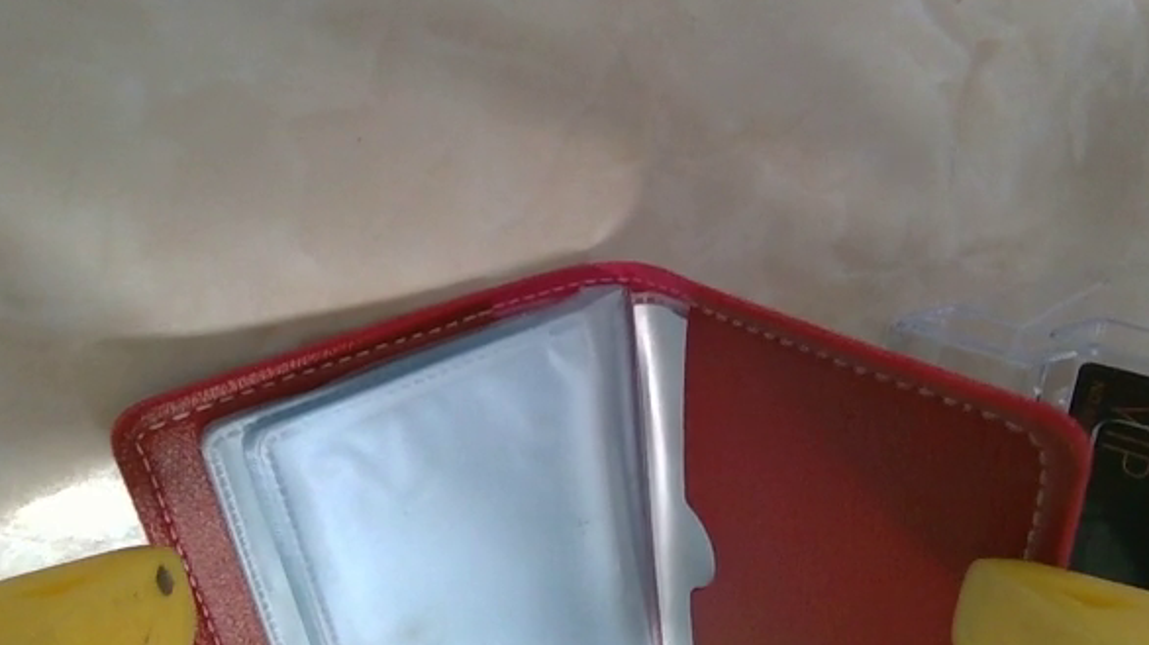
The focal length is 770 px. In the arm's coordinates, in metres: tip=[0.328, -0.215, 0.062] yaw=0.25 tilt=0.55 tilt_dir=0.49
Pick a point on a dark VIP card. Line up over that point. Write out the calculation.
Dark VIP card: pixel (1144, 524)
Where the gripper would land: (441, 441)
Error right in the picture ≈ 0.155 m
Error up in the picture ≈ -0.043 m
Picture right, in the arm's axes = (cos(yaw), sin(yaw)) = (cos(0.25), sin(0.25)) = (0.969, 0.247)
Picture up, in the arm's axes = (-sin(yaw), cos(yaw)) = (-0.247, 0.969)
Move = error right * picture right + error up * picture up = 0.155 * (0.969, 0.247) + (-0.043) * (-0.247, 0.969) = (0.161, -0.003) m
New position = tip + move = (0.328, -0.215) + (0.161, -0.003) = (0.489, -0.218) m
Distance to move = sqrt(0.161^2 + (-0.003)^2) = 0.161 m
Lined up to begin with (within 0.02 m)? 0.161 >= 0.02, so no
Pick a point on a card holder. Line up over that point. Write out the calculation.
Card holder: pixel (848, 471)
Where the gripper would land: (441, 441)
Error right in the picture ≈ 0.047 m
Error up in the picture ≈ 0.003 m
Picture right, in the arm's axes = (cos(yaw), sin(yaw)) = (cos(0.25), sin(0.25)) = (0.969, 0.247)
Picture up, in the arm's axes = (-sin(yaw), cos(yaw)) = (-0.247, 0.969)
Move = error right * picture right + error up * picture up = 0.047 * (0.969, 0.247) + 0.003 * (-0.247, 0.969) = (0.045, 0.015) m
New position = tip + move = (0.328, -0.215) + (0.045, 0.015) = (0.373, -0.200) m
Distance to move = sqrt(0.045^2 + 0.015^2) = 0.047 m
Lined up to begin with (within 0.02 m)? 0.047 >= 0.02, so no
